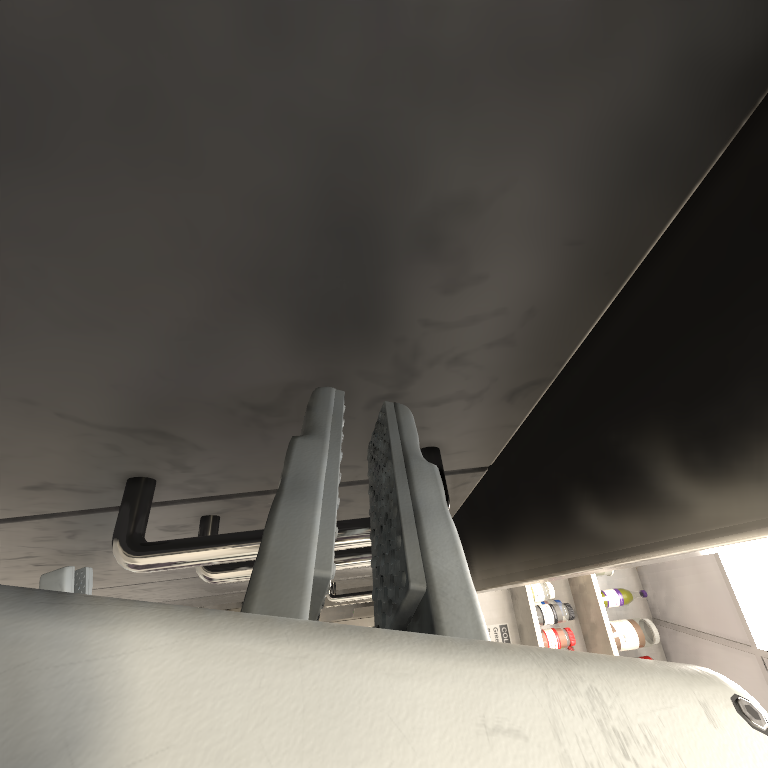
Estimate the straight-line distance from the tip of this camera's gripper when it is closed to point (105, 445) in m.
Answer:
0.116

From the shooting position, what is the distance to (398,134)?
69mm

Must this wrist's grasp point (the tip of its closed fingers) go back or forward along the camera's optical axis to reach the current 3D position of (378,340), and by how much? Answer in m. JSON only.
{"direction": "back", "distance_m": 0.025}

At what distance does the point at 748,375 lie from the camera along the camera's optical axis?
0.310ft

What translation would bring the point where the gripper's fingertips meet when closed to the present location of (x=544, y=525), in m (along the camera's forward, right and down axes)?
(0.071, 0.105, 0.077)

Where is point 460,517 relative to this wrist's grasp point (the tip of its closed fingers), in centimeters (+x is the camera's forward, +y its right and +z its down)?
(28.3, 10.0, 15.0)

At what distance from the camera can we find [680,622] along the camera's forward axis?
1766 mm

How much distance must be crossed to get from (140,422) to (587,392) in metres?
0.190

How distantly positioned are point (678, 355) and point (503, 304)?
5.7 centimetres

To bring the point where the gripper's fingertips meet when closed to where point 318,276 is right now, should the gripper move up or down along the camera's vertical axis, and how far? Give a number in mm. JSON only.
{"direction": "up", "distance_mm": 34}

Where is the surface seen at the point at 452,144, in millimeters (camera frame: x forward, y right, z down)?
(71, 13, -46)

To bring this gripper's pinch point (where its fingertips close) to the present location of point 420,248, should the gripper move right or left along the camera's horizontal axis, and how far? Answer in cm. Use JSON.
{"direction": "right", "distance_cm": 2.0}

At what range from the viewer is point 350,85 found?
62 millimetres

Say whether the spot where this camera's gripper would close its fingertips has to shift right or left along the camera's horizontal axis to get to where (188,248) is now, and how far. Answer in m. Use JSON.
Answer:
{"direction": "left", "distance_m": 0.034}

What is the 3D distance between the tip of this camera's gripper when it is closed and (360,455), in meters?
0.070

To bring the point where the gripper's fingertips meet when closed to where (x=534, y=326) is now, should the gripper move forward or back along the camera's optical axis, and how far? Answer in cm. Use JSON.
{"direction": "back", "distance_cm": 2.3}

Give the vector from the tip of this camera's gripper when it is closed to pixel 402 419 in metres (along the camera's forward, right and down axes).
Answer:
(-0.028, 0.017, 0.005)

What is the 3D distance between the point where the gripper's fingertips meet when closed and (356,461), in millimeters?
79

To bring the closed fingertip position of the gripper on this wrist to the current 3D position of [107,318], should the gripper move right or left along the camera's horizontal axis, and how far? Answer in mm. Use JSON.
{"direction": "left", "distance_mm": 64}

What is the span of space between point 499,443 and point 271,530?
172 millimetres
